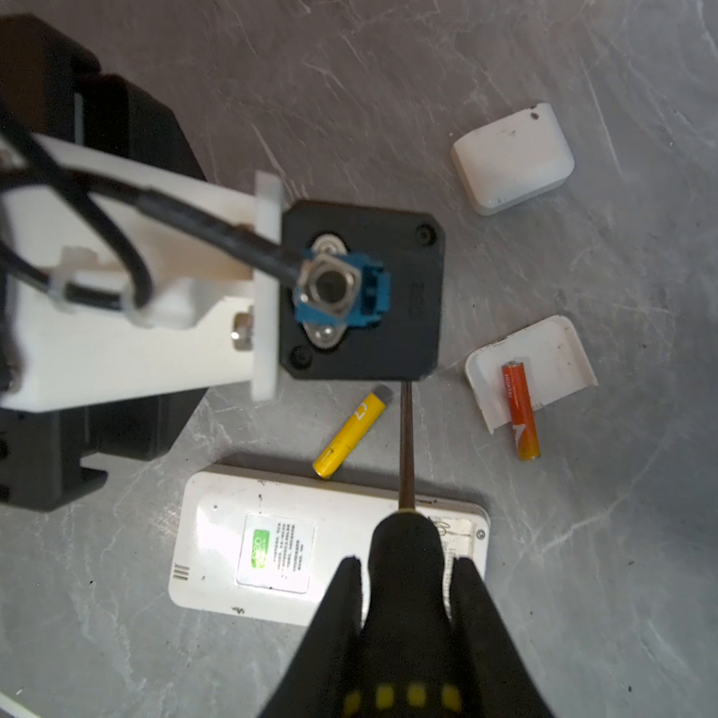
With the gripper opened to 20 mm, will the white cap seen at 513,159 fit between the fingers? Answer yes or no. no
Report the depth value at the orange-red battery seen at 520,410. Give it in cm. 18.8 cm
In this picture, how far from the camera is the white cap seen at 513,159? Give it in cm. 19.7 cm
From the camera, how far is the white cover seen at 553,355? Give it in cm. 19.7 cm
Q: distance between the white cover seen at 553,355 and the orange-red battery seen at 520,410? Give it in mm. 32 mm
